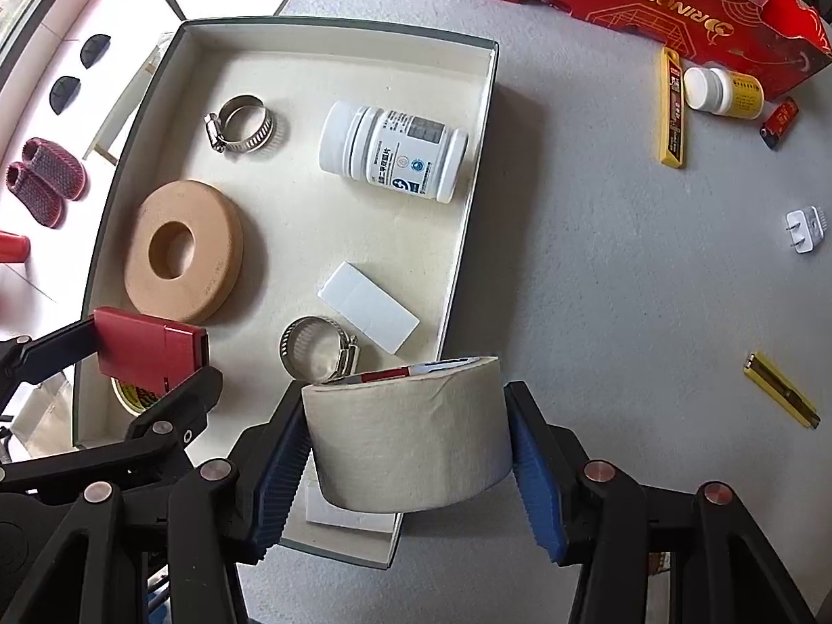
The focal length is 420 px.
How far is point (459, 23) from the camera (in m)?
0.232
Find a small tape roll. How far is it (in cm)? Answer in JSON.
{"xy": [405, 438], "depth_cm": 8.1}
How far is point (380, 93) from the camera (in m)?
0.223
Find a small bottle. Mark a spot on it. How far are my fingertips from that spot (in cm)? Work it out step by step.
Where the fingertips would meet: at (412, 397), depth: about 12.9 cm
Small bottle: at (387, 148), depth: about 18.1 cm
Forward = object depth - fingertip depth = 18.1 - 12.9 = 5.2 cm
Right of the fingertips: about -1.1 cm
Down from the fingertips: about -9.7 cm
Distance = sqrt(forward^2 + right^2 + down^2) = sqrt(5.2^2 + (-1.1)^2 + (-9.7)^2) = 11.1 cm
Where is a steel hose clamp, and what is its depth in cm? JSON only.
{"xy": [349, 352], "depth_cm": 19.9}
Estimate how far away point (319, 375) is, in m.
0.208
